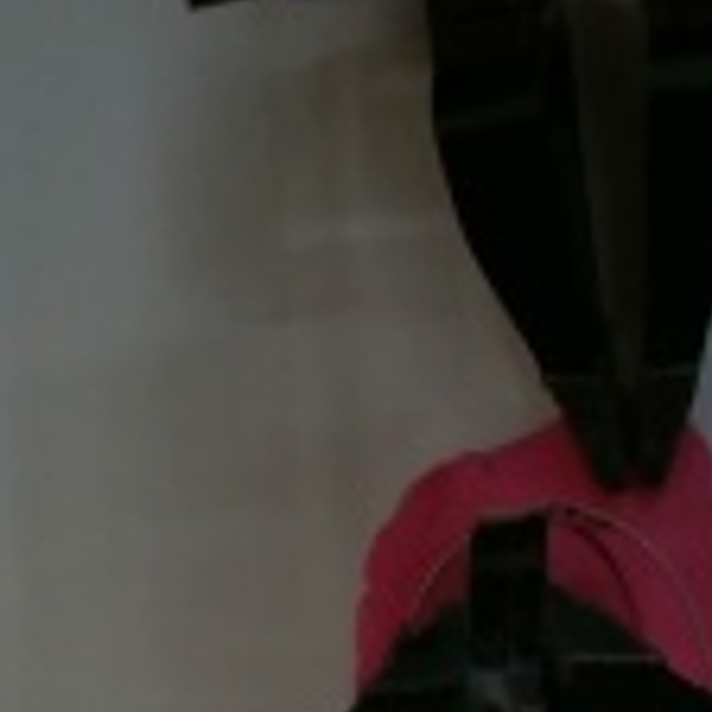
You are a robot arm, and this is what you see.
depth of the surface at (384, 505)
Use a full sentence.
In camera coordinates, the surface at (384, 505) has a depth of 0.248 meters.
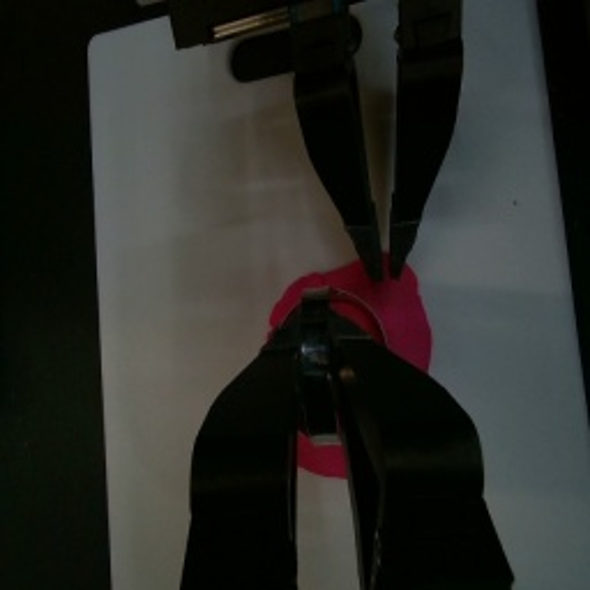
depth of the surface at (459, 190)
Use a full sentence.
In camera coordinates, the surface at (459, 190) has a depth of 0.197 meters.
